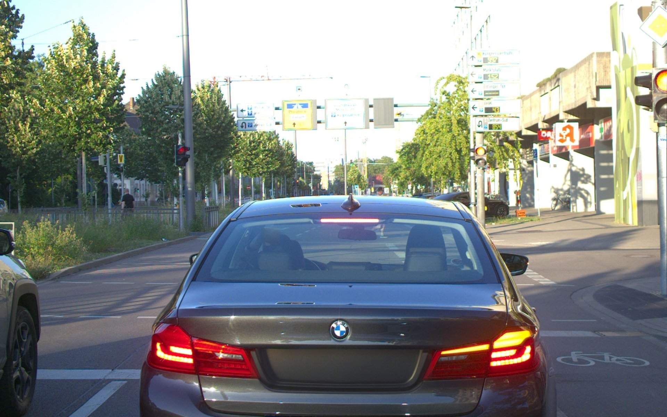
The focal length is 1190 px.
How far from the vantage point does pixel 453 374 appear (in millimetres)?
4560

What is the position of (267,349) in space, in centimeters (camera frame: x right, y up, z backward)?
(-24, -54, -444)

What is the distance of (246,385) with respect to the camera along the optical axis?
15.2ft

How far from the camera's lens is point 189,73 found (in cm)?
5234

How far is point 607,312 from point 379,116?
6033 cm

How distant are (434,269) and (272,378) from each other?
104 centimetres

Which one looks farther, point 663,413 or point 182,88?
point 182,88

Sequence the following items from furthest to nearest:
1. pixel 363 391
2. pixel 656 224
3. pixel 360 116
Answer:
pixel 360 116 → pixel 656 224 → pixel 363 391

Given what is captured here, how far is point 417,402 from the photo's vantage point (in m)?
4.47

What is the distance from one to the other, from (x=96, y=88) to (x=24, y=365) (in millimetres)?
27300

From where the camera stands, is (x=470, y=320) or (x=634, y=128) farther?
(x=634, y=128)

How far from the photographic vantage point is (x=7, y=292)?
23.7 feet

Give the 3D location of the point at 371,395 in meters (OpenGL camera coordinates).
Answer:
(0.15, -0.73, -4.54)

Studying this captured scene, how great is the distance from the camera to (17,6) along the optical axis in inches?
1033

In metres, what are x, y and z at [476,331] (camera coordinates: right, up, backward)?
(0.56, -0.49, -4.62)

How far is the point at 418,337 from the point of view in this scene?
4.49 meters

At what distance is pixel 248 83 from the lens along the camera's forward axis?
7500 centimetres

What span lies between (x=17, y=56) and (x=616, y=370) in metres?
18.6

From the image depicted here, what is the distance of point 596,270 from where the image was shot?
22051 millimetres

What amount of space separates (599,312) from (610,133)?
40.9 meters

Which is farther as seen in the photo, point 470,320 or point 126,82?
point 126,82

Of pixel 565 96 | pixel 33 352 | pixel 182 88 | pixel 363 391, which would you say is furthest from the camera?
pixel 565 96

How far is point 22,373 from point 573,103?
49.6 m
